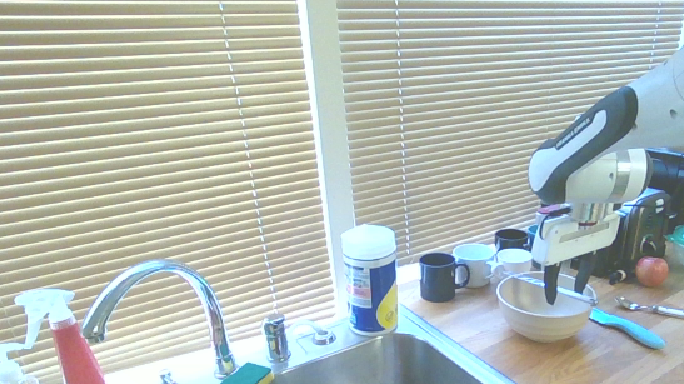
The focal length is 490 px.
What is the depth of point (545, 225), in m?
0.839
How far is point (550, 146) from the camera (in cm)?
70.9
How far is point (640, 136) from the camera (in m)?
0.565
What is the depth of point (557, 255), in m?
0.864
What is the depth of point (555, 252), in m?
0.858
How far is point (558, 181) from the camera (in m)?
0.707
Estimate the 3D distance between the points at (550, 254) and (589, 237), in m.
0.101
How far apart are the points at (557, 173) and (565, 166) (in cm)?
2.2
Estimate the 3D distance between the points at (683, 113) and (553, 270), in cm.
41.0
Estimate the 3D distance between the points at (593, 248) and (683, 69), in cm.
46.4
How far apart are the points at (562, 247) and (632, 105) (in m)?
0.343
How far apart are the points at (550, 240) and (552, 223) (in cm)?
3.1
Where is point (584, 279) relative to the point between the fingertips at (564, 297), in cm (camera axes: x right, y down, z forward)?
3.8, -3.4, -0.2
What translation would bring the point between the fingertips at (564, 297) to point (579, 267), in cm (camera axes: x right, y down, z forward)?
3.0, -5.9, 0.2
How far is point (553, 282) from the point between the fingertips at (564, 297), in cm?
7.8
